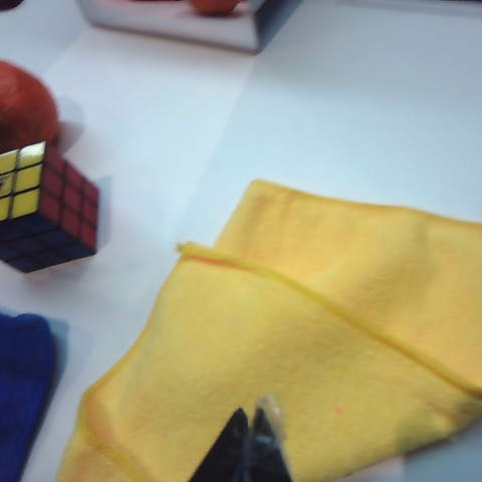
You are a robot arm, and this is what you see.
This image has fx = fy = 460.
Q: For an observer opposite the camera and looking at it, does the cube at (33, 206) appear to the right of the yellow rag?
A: Yes
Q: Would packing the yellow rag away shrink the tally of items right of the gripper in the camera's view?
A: Yes
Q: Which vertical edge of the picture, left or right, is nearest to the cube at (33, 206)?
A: Left
